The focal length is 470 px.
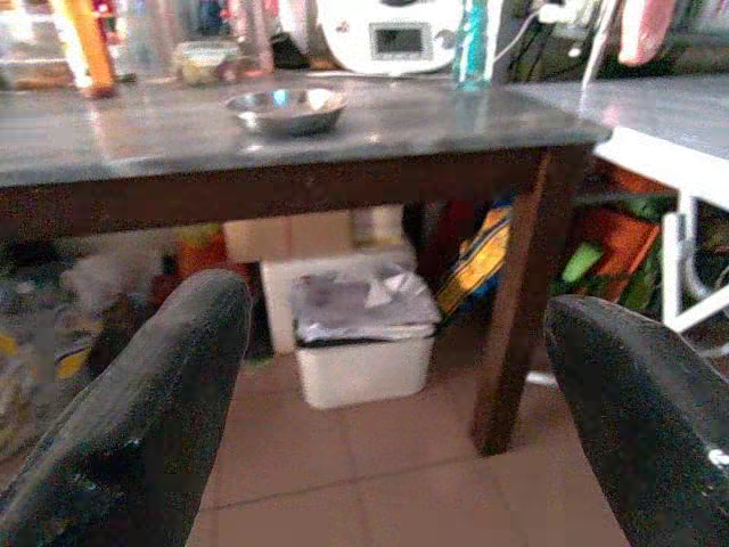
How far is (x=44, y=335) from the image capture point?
0.968 meters

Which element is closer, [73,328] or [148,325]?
[148,325]

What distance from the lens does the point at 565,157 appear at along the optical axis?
595 millimetres

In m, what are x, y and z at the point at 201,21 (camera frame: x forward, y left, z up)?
(0.926, 0.339, 0.510)

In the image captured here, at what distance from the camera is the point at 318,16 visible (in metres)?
0.920

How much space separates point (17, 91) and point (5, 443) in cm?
69.6

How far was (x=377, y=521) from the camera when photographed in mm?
863

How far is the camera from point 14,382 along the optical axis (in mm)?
922

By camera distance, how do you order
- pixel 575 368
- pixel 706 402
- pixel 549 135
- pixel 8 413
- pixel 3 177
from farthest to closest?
1. pixel 8 413
2. pixel 549 135
3. pixel 3 177
4. pixel 575 368
5. pixel 706 402

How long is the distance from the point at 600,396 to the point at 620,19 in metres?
0.983

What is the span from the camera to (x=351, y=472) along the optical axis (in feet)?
3.098

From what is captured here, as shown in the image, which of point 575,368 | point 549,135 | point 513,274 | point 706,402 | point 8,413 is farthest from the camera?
point 8,413

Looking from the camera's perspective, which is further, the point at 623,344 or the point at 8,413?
the point at 8,413

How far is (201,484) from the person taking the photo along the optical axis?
0.075 m

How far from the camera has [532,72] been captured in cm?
105.3

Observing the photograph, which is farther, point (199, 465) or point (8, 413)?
point (8, 413)

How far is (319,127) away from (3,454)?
3.208 ft

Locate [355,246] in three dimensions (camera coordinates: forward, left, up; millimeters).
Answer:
(1127, 30, 64)

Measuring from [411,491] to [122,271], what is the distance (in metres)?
0.824

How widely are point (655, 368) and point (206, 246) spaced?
3.546 feet

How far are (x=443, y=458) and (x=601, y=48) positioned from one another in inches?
33.87

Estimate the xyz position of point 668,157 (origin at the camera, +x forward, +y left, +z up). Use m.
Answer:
(0.524, -0.343, 0.132)

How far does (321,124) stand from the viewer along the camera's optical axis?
532 millimetres
